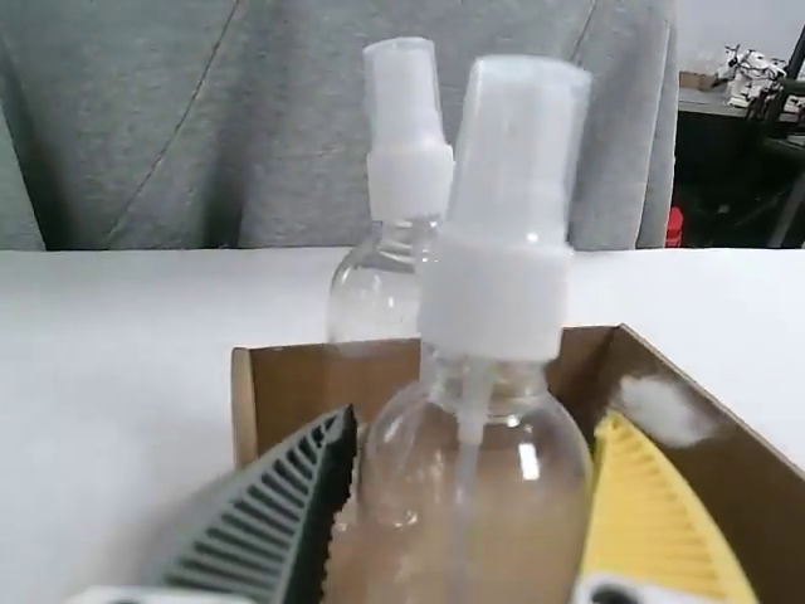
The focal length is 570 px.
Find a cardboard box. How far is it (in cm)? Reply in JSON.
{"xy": [750, 487], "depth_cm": 17.1}
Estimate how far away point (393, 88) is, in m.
0.138
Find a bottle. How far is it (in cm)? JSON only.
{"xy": [409, 162], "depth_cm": 14.0}
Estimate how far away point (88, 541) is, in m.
0.177
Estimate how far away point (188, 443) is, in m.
0.217
